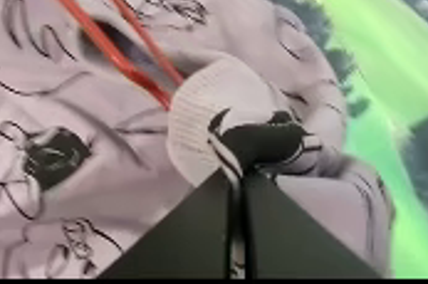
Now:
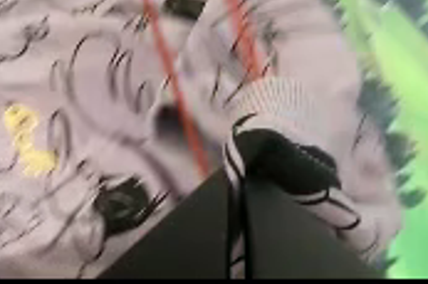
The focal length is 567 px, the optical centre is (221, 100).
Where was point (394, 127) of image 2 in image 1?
[331, 44]
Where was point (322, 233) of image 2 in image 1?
on the gripper
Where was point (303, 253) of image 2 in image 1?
on the gripper
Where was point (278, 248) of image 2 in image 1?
on the gripper
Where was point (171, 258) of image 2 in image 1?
on the gripper
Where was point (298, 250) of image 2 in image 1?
on the gripper
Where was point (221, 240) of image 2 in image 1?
on the gripper
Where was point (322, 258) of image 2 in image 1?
on the gripper
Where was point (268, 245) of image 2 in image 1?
on the gripper
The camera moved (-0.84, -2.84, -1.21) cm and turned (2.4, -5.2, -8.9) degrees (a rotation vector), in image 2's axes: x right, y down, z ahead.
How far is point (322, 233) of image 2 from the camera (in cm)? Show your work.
Match in image 1: it moves with the camera, so can't triangulate
Depth ≈ 11.8 cm
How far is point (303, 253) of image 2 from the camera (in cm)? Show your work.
Match in image 1: it moves with the camera, so can't triangulate
Depth ≈ 10.9 cm
